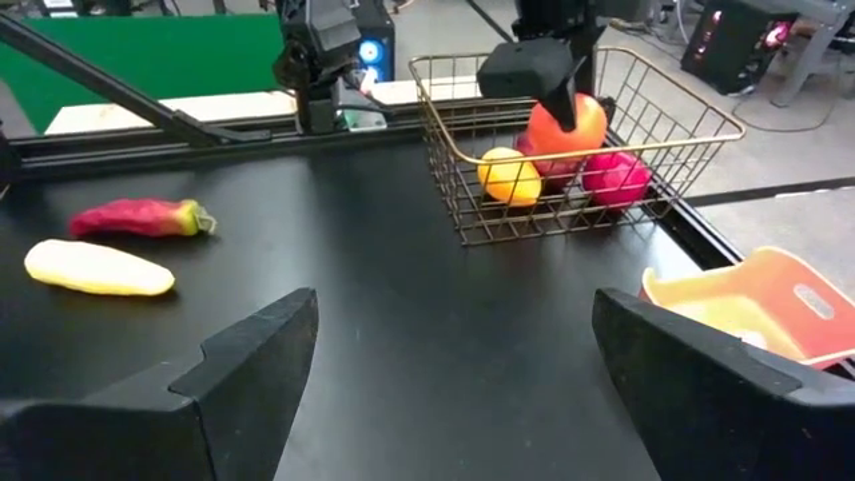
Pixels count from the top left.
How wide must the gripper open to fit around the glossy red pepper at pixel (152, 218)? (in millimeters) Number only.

34

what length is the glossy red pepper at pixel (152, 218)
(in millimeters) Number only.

128

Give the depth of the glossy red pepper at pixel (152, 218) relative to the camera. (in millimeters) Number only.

416

